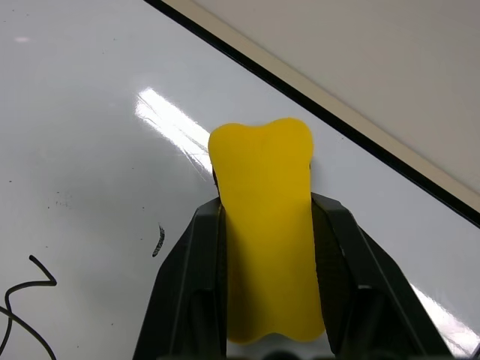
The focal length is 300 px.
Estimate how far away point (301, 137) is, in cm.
9.7
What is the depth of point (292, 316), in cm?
8.5
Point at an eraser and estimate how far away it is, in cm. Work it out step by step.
Location: (268, 225)
Opposite edges: (258, 126), (278, 333)
Span in pixels = √((278 − 258)² + (333 − 126)²) = 208 px
Real span ≈ 6.4 cm
Depth = focal length × real span ÷ span in pixels = 300 × 6.4 ÷ 208 = 9.2 cm
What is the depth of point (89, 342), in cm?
11.1
